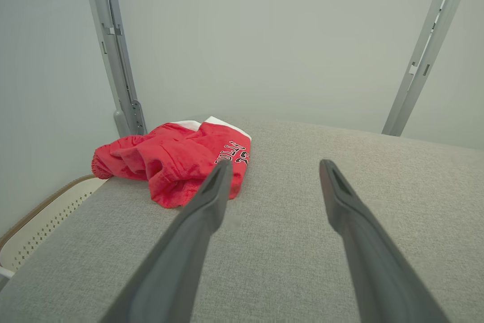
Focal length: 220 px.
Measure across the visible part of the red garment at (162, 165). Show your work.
True span ≈ 24.0 cm
Edge pixels: (95, 175), (249, 154)
Apparent span = sqrt((249 - 95)^2 + (175 - 154)^2) = 155 px
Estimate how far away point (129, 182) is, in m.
0.314
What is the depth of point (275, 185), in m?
0.314
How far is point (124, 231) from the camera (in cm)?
24.3
